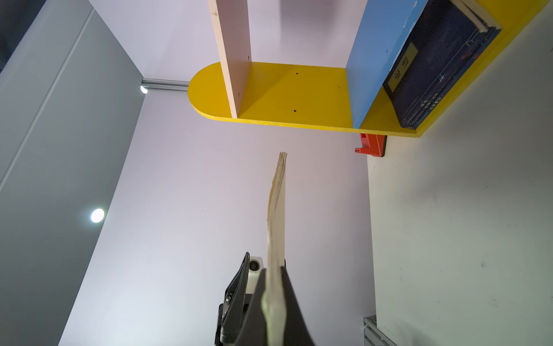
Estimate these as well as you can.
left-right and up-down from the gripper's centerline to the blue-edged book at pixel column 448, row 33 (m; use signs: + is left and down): [-0.273, -0.131]
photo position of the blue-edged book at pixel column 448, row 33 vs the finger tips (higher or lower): higher
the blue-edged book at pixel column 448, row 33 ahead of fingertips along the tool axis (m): 0.297
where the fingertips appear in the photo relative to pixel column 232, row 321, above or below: above
